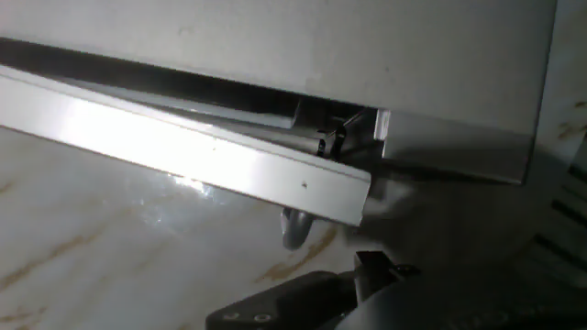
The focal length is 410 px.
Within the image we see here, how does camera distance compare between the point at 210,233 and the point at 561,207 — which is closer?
the point at 210,233

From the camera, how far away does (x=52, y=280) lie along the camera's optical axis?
0.453 metres

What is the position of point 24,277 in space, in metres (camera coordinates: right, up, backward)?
(-0.298, -0.120, -0.450)

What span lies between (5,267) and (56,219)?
0.240 ft

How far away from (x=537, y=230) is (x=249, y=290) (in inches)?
14.17

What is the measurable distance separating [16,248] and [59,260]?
4.7cm

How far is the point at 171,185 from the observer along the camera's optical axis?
47.3cm

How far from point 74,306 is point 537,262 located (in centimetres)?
54.5

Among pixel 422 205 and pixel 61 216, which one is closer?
pixel 61 216

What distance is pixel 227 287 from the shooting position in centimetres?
47.6

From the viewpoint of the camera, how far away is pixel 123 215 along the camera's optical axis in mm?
465

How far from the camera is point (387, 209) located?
50.0 centimetres

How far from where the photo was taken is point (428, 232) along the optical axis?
50.8 cm

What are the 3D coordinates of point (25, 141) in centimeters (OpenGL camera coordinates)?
(-30.0, 2.7, -45.5)

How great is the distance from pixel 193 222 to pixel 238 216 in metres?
0.051

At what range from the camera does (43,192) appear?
45.6 cm

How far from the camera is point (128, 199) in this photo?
0.466 m

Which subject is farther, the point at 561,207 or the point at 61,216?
the point at 561,207

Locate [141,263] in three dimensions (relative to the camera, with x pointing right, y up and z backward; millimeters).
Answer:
(-176, -108, -465)

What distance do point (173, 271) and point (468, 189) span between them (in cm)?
36.2

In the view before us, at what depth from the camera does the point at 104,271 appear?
460 millimetres
